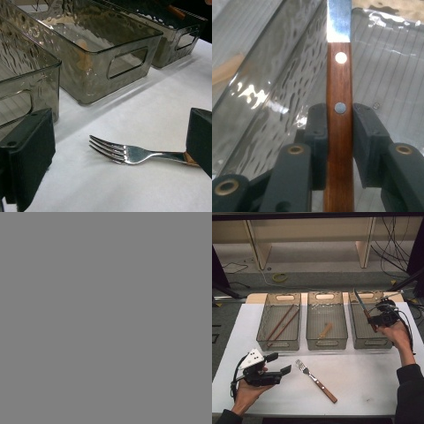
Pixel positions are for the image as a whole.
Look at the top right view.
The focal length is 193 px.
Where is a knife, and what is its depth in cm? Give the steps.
Position in the image: (338, 115)
Opposite edges: (327, 106), (351, 106)
Size in the image = 351 − 327 = 24 px
Real size ≈ 1.2 cm
Distance = focal length × real size ÷ size in the image = 193 × 1.2 ÷ 24 = 9.7 cm
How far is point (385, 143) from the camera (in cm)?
7.1
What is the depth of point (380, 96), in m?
0.209
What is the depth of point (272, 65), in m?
0.190
